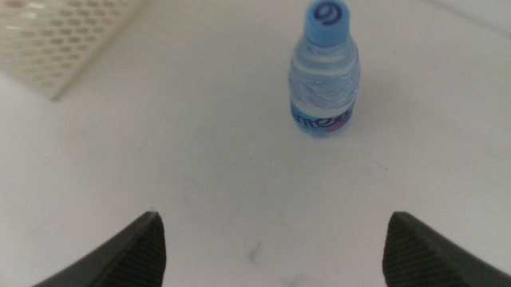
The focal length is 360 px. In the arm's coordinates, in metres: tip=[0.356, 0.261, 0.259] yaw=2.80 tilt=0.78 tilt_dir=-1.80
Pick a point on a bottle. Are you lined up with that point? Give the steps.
Bottle: at (324, 76)
Going straight down, the gripper lands: below the picture
Gap right in the picture ≈ 0.035 m
Gap up in the picture ≈ 0.149 m
Picture right, in the arm's axes = (cos(yaw), sin(yaw)) = (cos(2.80), sin(2.80)) = (-0.942, 0.335)
Picture up, in the arm's axes = (-sin(yaw), cos(yaw)) = (-0.335, -0.942)
Move = gap right * picture right + gap up * picture up = 0.035 * (-0.942, 0.335) + 0.149 * (-0.335, -0.942) = (-0.083, -0.129) m
Goal = tip + move = (0.356, 0.261) + (-0.083, -0.129) = (0.273, 0.132) m
Distance to move = sqrt((-0.083)^2 + (-0.129)^2) = 0.153 m
Lined up (within 0.02 m)? 0.153 >= 0.02, so no
